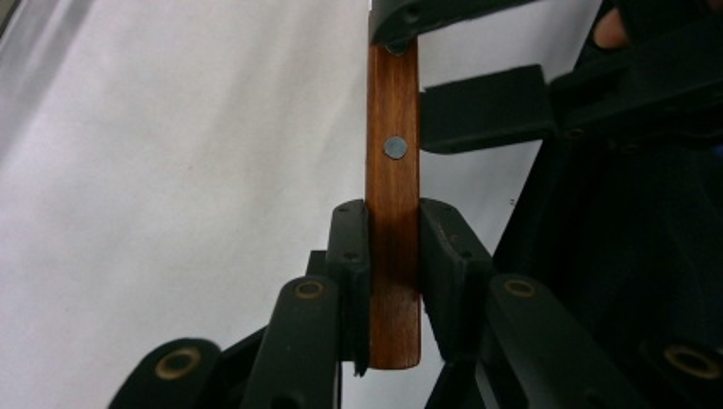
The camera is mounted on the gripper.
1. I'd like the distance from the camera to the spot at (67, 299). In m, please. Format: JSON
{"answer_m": 0.156}
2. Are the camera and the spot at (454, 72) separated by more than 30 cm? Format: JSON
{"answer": false}
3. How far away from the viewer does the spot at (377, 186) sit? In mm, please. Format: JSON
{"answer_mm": 88}
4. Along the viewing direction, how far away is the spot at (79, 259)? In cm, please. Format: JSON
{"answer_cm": 15.7}
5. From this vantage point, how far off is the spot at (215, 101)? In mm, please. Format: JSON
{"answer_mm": 165}
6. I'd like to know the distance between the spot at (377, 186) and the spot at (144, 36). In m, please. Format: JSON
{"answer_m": 0.143}
